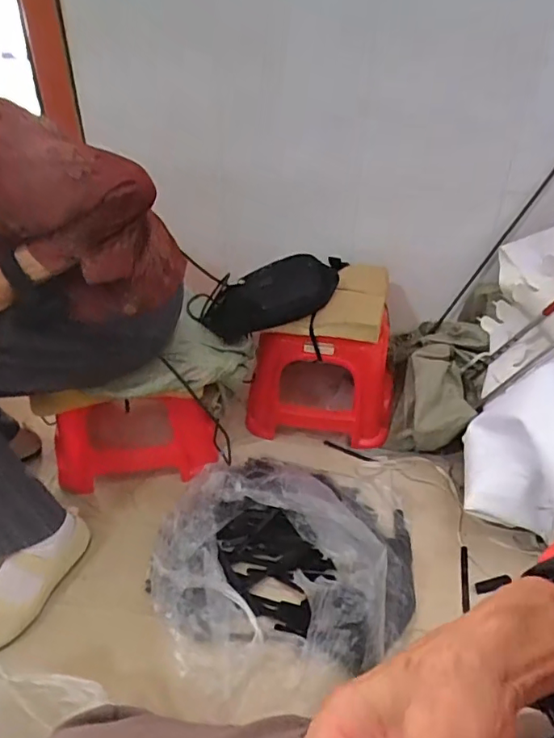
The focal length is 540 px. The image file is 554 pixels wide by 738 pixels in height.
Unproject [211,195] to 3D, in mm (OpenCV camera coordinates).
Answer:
(-164, -438, 1369)

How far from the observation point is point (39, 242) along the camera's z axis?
65.4 cm

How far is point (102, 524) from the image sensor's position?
3.321 feet

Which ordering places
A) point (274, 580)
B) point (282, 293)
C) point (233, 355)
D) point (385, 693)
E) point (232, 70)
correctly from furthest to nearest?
point (282, 293) > point (233, 355) > point (274, 580) > point (232, 70) > point (385, 693)

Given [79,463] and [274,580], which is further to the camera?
[79,463]

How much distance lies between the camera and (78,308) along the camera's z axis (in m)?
0.737

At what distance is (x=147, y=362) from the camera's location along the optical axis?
2.808 ft

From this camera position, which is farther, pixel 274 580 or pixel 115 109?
pixel 115 109

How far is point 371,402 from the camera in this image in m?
1.158

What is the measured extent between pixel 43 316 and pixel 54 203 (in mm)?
173

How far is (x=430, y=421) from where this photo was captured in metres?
1.139

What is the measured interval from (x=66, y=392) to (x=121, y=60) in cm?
64.8

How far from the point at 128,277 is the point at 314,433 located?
59.5cm

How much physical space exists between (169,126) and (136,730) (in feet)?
3.411

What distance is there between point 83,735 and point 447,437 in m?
0.917

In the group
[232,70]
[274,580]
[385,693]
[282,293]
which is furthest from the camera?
[282,293]

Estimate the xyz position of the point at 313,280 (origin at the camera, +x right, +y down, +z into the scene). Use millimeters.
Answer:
(78, -188, 1152)

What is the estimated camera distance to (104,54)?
41.40 inches

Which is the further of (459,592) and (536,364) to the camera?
(536,364)

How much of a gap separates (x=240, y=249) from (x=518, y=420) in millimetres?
977

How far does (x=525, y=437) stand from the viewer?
3.205 feet

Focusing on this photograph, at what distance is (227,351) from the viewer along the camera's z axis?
39.92 inches

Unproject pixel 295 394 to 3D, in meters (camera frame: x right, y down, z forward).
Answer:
(0.049, 0.068, 1.449)
